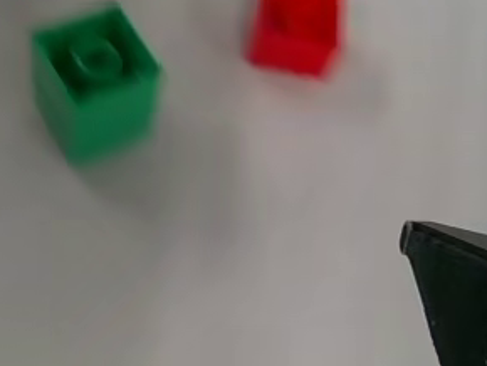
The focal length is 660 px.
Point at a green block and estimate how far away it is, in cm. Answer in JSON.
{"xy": [98, 76], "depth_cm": 20.6}
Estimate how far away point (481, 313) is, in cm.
8.2
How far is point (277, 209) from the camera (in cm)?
23.1
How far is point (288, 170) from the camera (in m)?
0.239
